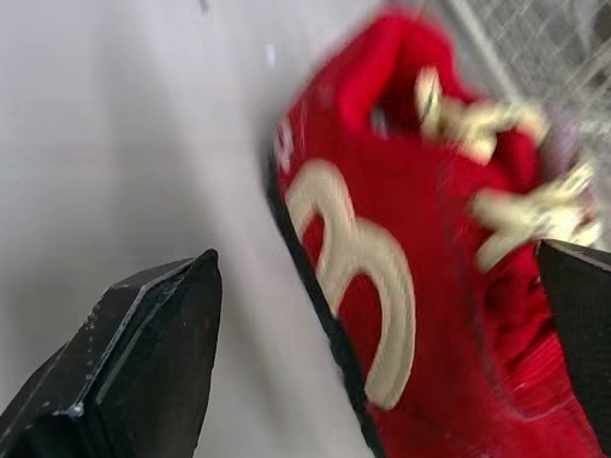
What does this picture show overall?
A red shoe with cream laces and a cream curved design sits on a pale surface, with black gripper fingers at the edges of the view.
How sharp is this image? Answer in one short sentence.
The image is rather soft and blurry.
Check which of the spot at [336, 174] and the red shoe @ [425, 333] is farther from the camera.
spot at [336, 174]
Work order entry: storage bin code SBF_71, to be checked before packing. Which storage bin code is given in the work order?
SBF_71
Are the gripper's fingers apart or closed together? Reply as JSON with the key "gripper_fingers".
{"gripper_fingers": "apart"}
